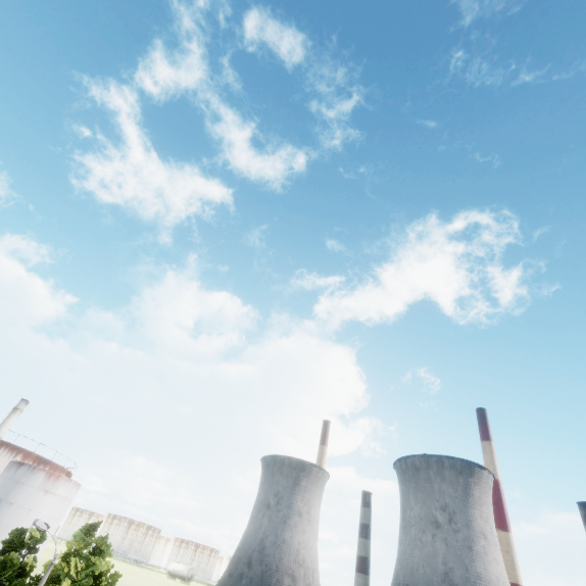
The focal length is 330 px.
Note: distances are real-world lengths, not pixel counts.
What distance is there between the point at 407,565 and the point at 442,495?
16.5m

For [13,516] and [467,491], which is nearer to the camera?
[13,516]

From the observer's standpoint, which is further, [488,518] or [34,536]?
[488,518]

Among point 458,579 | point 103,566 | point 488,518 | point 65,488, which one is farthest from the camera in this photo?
point 488,518

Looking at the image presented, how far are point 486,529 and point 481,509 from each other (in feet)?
12.0

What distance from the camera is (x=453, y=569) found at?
65.9 meters

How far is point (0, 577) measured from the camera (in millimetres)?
28516

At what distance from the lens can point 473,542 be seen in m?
69.3

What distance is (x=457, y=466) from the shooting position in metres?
79.2

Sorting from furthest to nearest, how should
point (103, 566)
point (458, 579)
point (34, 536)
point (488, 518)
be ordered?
point (488, 518) → point (458, 579) → point (34, 536) → point (103, 566)

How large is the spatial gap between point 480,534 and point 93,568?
80197 millimetres

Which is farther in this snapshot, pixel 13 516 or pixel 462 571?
pixel 462 571

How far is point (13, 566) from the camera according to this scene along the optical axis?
95.0 feet

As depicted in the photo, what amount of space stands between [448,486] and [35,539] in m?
80.4

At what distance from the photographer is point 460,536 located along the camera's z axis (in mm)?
70023

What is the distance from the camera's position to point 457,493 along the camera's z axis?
75.8m

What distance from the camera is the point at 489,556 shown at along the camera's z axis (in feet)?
224

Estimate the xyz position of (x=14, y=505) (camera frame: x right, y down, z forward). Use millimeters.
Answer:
(-45346, 35155, 52335)

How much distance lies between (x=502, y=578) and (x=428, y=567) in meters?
15.0

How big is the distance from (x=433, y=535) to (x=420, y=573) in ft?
25.5

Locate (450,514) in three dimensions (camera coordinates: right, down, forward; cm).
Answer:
(3573, 5071, 7332)

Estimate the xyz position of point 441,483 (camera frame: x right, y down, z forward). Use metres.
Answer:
(35.63, 46.36, 77.77)

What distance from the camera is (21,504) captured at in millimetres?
52714
